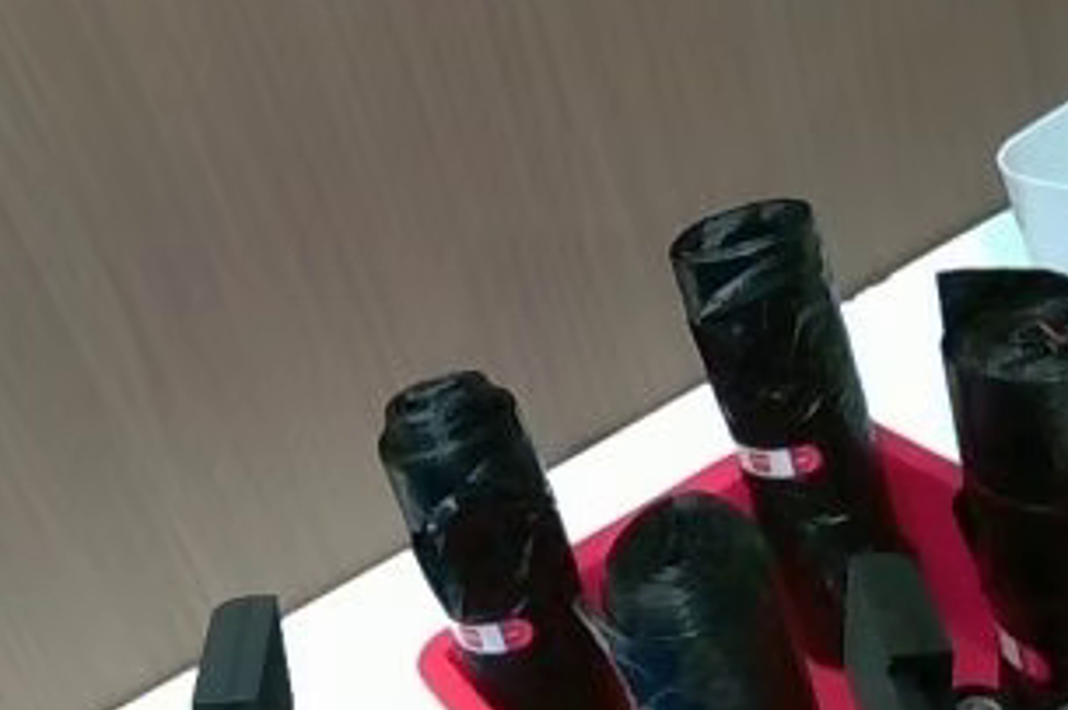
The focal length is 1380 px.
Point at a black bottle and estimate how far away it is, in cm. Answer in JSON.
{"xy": [470, 484], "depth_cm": 38.3}
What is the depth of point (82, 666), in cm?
56.8
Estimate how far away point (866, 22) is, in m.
0.690
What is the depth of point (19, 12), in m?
0.511
